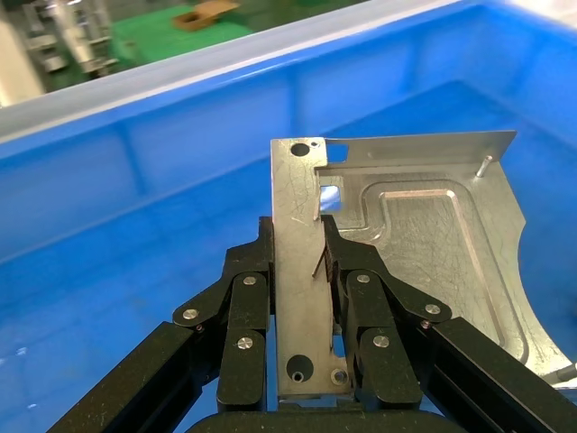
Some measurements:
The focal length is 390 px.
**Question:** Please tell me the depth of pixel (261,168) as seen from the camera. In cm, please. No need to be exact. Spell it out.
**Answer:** thirty-four centimetres

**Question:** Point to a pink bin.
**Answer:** not visible

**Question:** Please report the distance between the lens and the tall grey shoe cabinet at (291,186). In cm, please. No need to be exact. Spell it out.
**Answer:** tall grey shoe cabinet not visible

